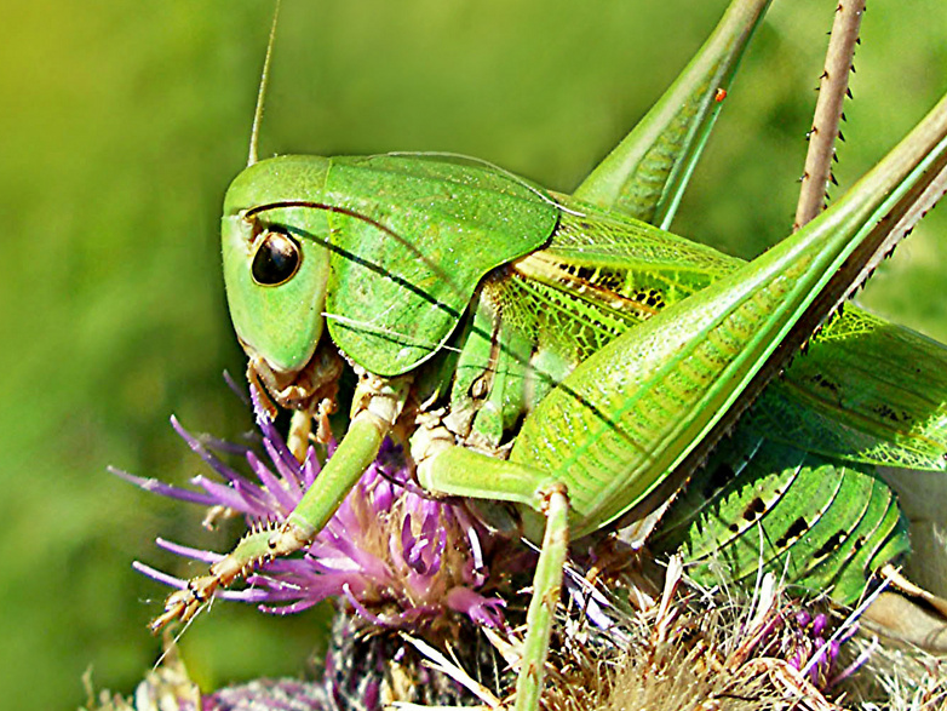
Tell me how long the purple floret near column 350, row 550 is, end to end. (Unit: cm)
1.9 cm
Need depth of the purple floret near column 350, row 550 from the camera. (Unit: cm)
6.7 cm
